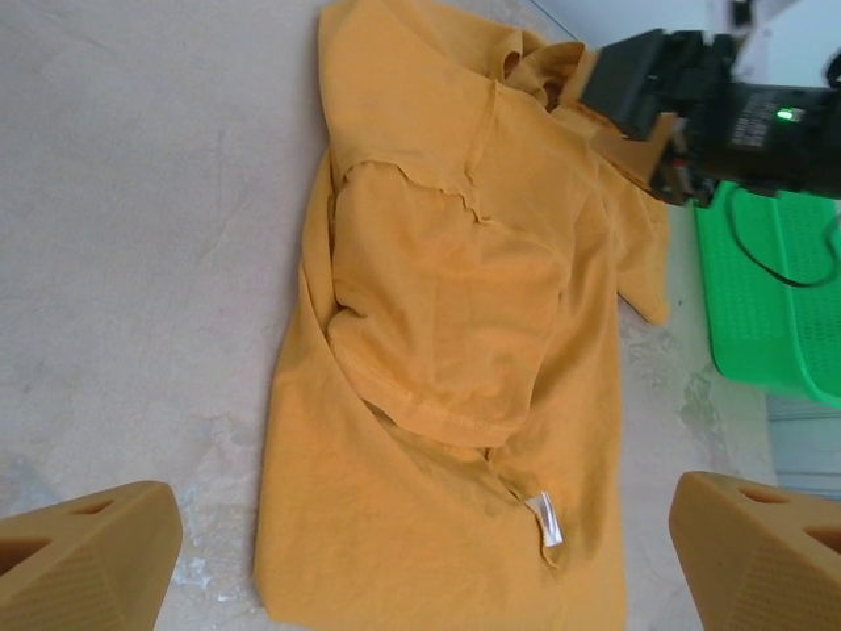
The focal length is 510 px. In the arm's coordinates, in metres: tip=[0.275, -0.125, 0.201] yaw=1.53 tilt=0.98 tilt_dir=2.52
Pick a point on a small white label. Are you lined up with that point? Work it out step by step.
Small white label: at (545, 517)
Where the gripper would land, going straight down: (162, 484)
Offset right in the picture ≈ 0.224 m
Offset up in the picture ≈ -0.020 m
Picture right, in the arm's axes = (cos(yaw), sin(yaw)) = (cos(1.53), sin(1.53)) = (0.041, 0.999)
Picture up, in the arm's axes = (-sin(yaw), cos(yaw)) = (-0.999, 0.041)
Move = offset right · picture right + offset up · picture up = 0.224 · (0.041, 0.999) + (-0.020) · (-0.999, 0.041) = (0.029, 0.223) m
Goal = tip + move = (0.275, -0.125) + (0.029, 0.223) = (0.304, 0.098) m
Distance to move = √(0.029² + 0.223²) = 0.225 m
Lined up (within 0.02 m)? 0.225 ≥ 0.02, so no
